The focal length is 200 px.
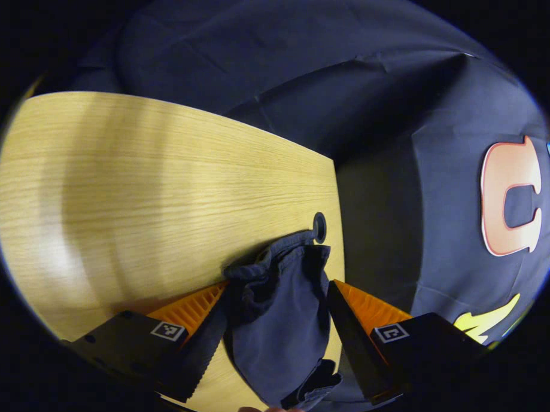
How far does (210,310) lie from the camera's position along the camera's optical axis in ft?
0.313

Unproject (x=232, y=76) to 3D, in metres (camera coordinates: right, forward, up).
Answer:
(-0.108, 0.350, 0.351)

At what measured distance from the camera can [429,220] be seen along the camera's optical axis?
280mm

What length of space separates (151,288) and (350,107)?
1.632 feet

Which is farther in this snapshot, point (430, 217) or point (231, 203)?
point (430, 217)

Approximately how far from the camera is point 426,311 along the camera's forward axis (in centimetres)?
27.2

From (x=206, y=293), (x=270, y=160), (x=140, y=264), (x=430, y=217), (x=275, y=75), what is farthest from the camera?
(x=275, y=75)

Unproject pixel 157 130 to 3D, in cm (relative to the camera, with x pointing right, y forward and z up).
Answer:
(-9.0, 11.5, 6.5)

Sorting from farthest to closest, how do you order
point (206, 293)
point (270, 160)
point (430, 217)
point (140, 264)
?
point (430, 217)
point (270, 160)
point (206, 293)
point (140, 264)

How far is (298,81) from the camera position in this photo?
1.202 ft

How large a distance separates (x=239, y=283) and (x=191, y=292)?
41 millimetres

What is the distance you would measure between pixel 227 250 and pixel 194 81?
0.471 m

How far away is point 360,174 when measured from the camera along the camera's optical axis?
0.386 m

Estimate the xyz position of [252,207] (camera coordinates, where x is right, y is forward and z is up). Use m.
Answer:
(-0.022, 0.190, -0.002)

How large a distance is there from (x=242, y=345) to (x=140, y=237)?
0.126 meters

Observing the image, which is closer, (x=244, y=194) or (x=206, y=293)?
(x=206, y=293)

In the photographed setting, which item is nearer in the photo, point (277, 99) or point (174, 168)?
point (174, 168)

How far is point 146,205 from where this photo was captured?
0.106m

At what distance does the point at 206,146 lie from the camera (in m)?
0.153

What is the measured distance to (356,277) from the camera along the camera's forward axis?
1.314ft

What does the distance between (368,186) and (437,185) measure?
5.97 inches

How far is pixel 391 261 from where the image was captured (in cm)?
33.7

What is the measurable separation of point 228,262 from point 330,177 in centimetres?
32.5
